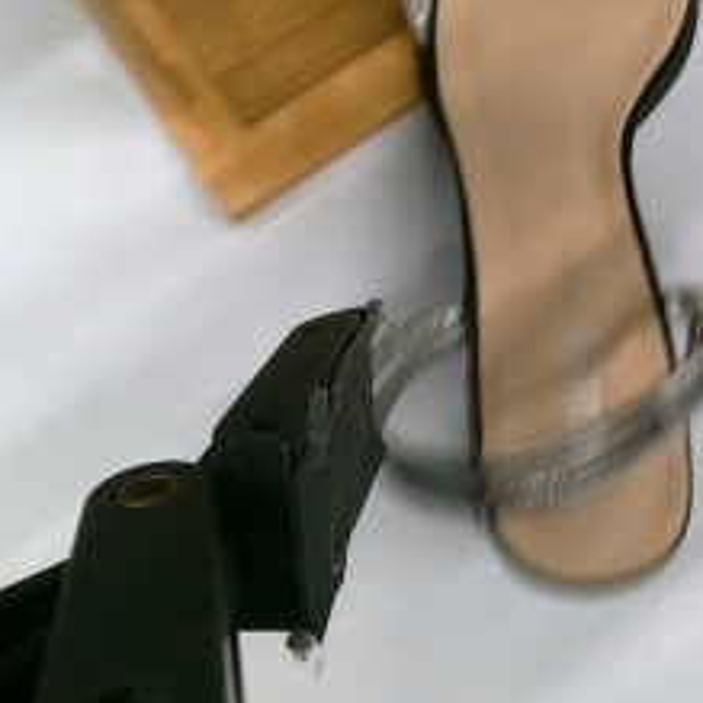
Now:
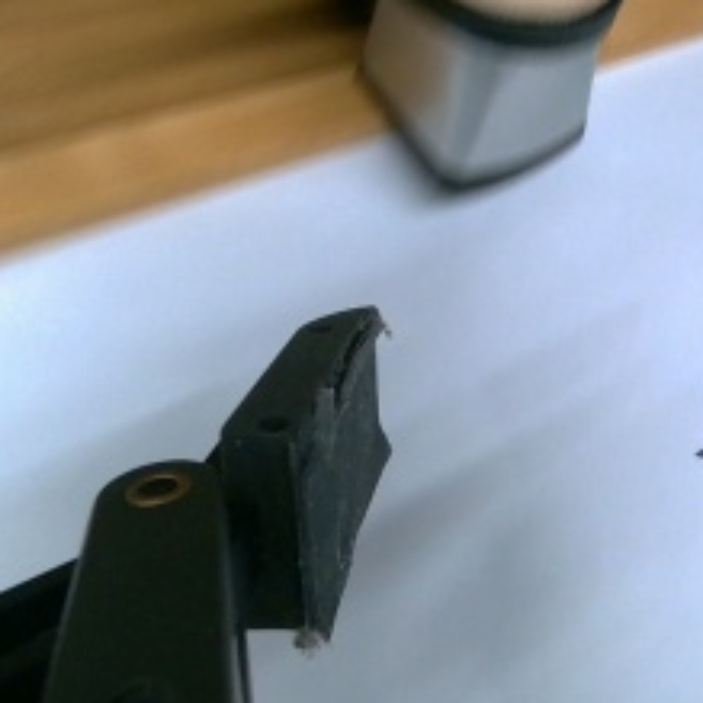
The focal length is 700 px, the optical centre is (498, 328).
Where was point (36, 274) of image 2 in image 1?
[333, 188]
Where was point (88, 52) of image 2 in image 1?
out of view
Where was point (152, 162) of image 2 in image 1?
[392, 86]
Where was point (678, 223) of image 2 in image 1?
out of view
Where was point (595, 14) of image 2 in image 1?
out of view
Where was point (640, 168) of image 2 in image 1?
out of view
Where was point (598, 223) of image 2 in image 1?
out of view
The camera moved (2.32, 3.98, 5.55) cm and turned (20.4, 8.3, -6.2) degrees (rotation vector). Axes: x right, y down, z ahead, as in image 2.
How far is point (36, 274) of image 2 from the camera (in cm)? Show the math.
Match in image 1: (333, 188)
Lens distortion: small
With the camera's turn undone = (333, 188) rotated by (-20.4, -8.3, 6.2) degrees = (226, 416)
Disparity in x = 226 - 36 = 190 px
Pixels from centre = 226 - 498 = -272 px
Depth = (focal length * move right - pixels from centre * move ahead) / disparity = (700 * 2.32 - (-272) * 5.55) / 190 = (1624 - (-1509.6)) / 190 = 3133.6 / 190 = 16.5 cm
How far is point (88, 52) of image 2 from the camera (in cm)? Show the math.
Match in image 1: out of view, so can't triangulate
Depth: about 18.6 cm
